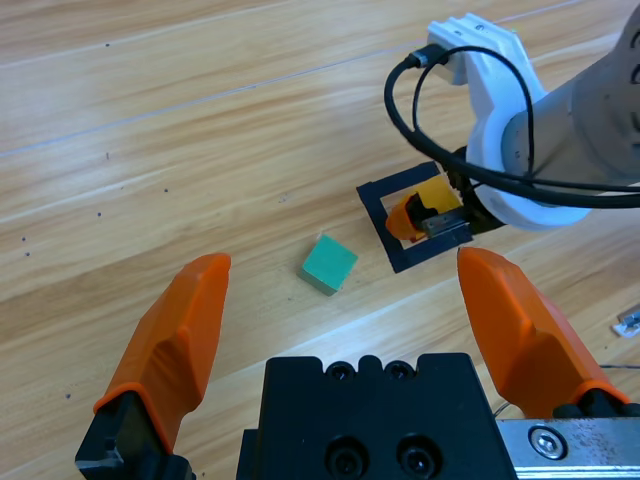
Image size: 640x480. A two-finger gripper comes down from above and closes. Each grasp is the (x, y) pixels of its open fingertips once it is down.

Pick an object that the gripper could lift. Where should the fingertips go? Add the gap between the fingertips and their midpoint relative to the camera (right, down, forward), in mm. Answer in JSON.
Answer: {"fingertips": [[299, 251], [351, 285]], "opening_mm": 62, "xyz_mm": [6, 26, 393]}

